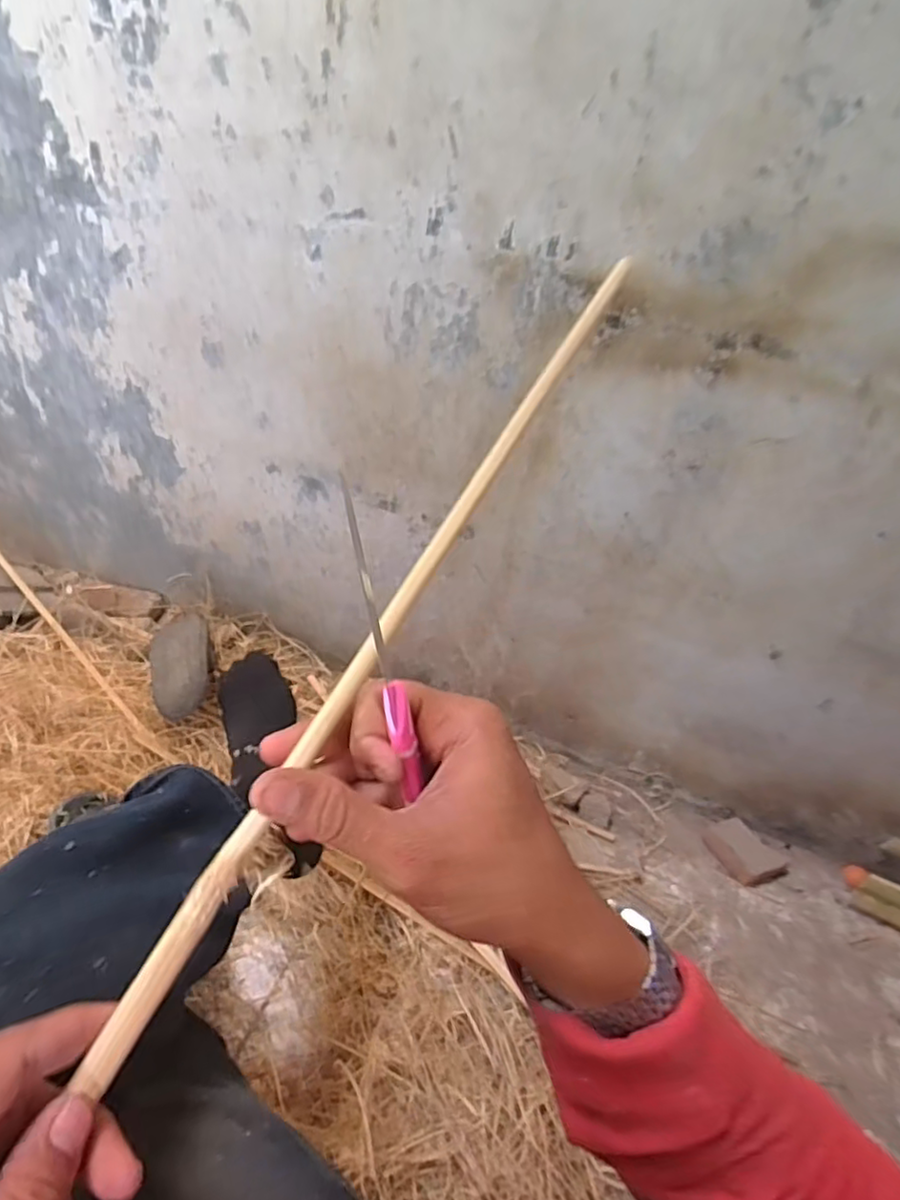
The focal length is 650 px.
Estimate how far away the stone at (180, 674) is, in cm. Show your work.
Edges: (179, 612), (179, 723)
Actual size ≈ 20.6 cm
Apparent size = 723 − 612 = 111 px
Depth = focal length × actual size / apparent size = 650 × 20.6 / 111 = 120.6 cm
